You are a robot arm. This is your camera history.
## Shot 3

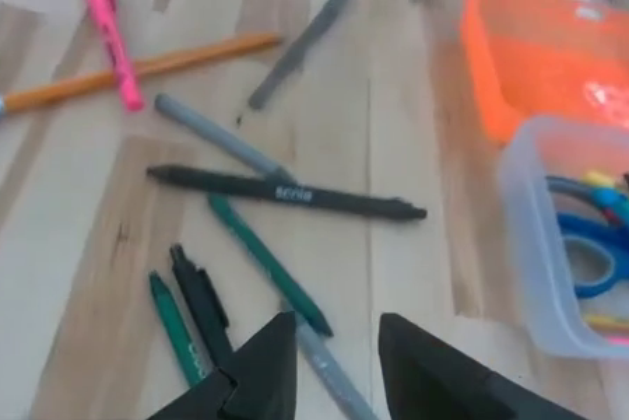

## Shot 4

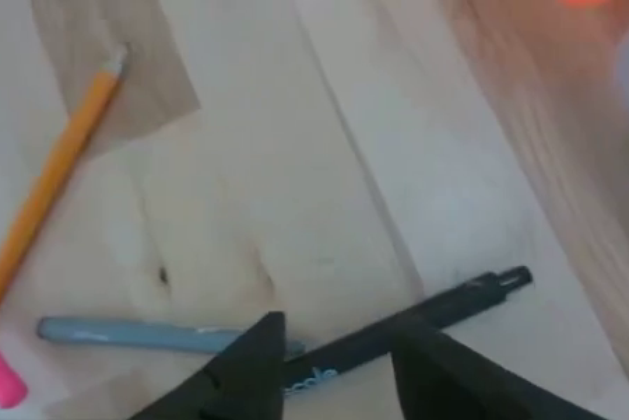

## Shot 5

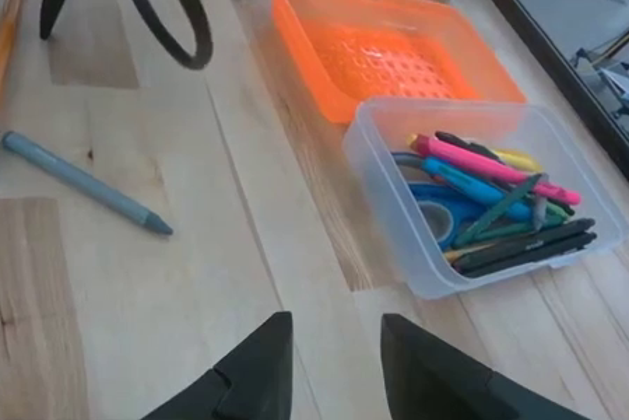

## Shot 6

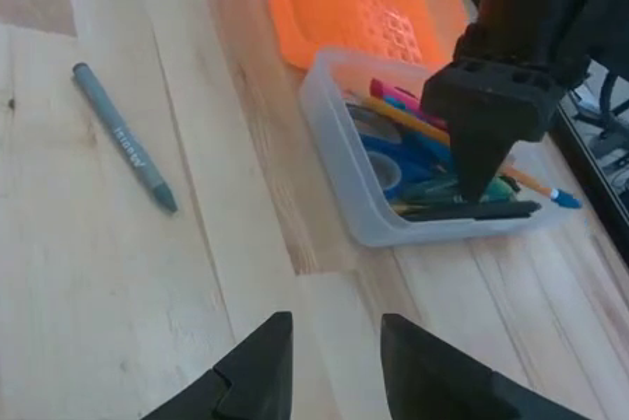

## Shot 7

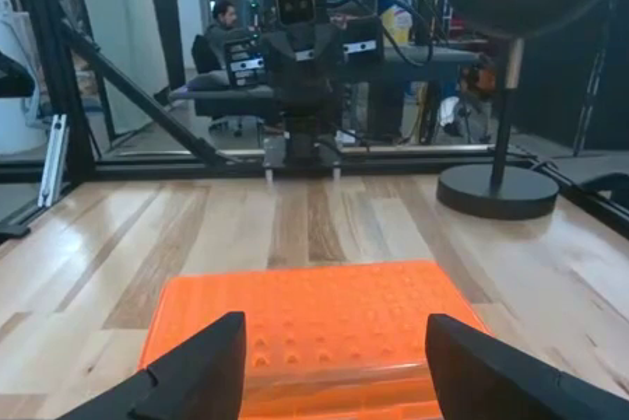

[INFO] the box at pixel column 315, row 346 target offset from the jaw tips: left 0.0 cm, then down 8.6 cm, then forward 12.8 cm
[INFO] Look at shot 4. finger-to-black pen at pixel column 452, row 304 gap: 4.5 cm
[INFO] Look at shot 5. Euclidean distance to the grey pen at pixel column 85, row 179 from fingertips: 16.4 cm
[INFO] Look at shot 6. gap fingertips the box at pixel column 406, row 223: 15.8 cm
